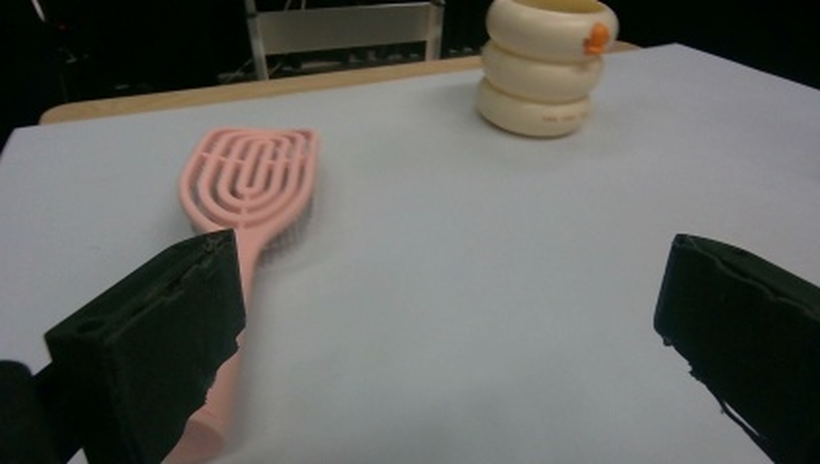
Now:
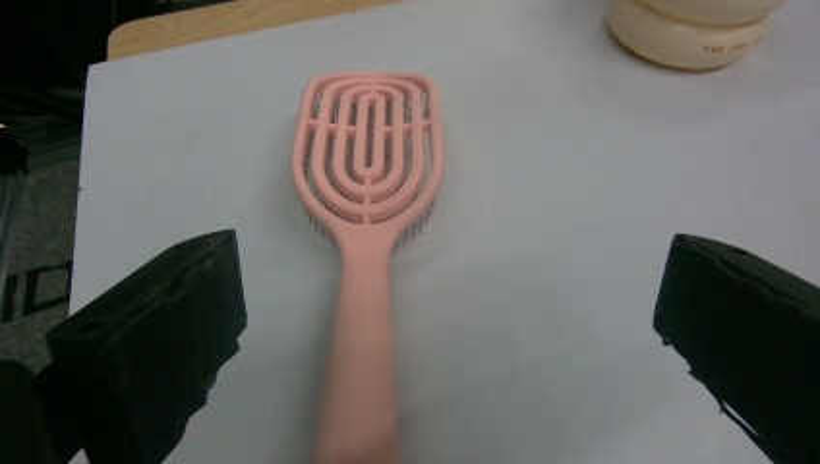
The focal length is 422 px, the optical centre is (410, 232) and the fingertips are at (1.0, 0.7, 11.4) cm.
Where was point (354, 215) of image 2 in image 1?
[231, 222]
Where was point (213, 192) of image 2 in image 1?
[112, 222]
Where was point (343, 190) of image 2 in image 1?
[224, 204]
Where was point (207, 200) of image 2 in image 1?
[104, 228]
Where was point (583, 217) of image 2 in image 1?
[445, 236]
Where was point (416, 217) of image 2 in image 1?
[287, 223]
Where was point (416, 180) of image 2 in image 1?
[289, 195]
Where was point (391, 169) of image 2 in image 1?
[269, 188]
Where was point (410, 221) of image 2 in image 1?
[281, 225]
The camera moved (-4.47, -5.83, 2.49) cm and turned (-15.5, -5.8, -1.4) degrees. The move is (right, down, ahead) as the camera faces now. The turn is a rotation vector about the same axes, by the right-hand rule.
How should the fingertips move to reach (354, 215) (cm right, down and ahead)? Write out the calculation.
In image 1: (231, 222)
Lens distortion: small
With the camera's turn undone = (231, 222) rotated by (15.5, 5.8, 1.4) degrees = (275, 103)
Parallax in y = 103 - 215 = -112 px
Pixels from centre = 103 - 232 = -129 px
Depth = (focal length · move down - pixels from centre · move ahead) / parallax = (422 · (-5.83) - (-129) · 2.49) / (-112) = (-2460.26 - (-321.21)) / (-112) = -2139.05 / (-112) = 19.1 cm
Right of the camera = (x - centre x) · depth / focal length = (354 - 410) · 19.1 / 422 = -2.5 cm
Down from the camera = (y - centre y) · depth / focal length = (215 - 232) · 19.1 / 422 = -0.8 cm
From the fingertips = (right, down, depth) - fingertips = (-2.5, -0.8, 19.1) - (1.0, 0.7, 11.4) = (-3.5, -1.5, 7.7) cm
If I closed now, would that point be between the fingertips? no
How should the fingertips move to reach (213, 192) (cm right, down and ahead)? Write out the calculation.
In image 1: (112, 222)
Lens distortion: small
With the camera's turn undone = (112, 222) rotated by (15.5, 5.8, 1.4) degrees = (162, 102)
Parallax in y = 102 - 192 = -90 px
Pixels from centre = 102 - 232 = -130 px
Depth = (focal length · move down - pixels from centre · move ahead) / parallax = (422 · (-5.83) - (-130) · 2.49) / (-90) = (-2460.26 - (-323.7)) / (-90) = -2136.56 / (-90) = 23.7 cm
Right of the camera = (x - centre x) · depth / focal length = (213 - 410) · 23.7 / 422 = -11.1 cm
Down from the camera = (y - centre y) · depth / focal length = (192 - 232) · 23.7 / 422 = -2.2 cm
From the fingertips = (right, down, depth) - fingertips = (-11.1, -2.2, 23.7) - (1.0, 0.7, 11.4) = (-12.1, -2.9, 12.3) cm
If I closed now, would that point be between the fingertips? no
